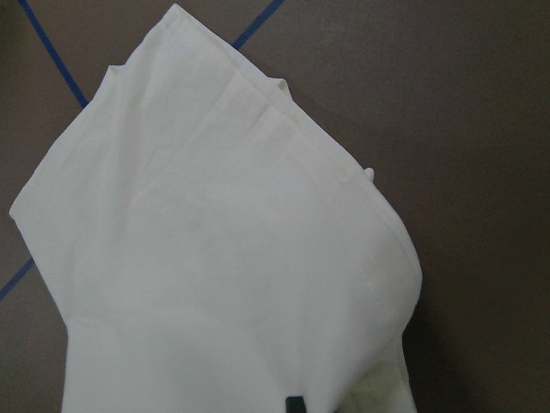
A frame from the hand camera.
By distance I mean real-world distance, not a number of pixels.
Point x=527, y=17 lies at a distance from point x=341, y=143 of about 6.3 in.
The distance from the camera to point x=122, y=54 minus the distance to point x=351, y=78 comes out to 4.5 in.
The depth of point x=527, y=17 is 11.3 in.
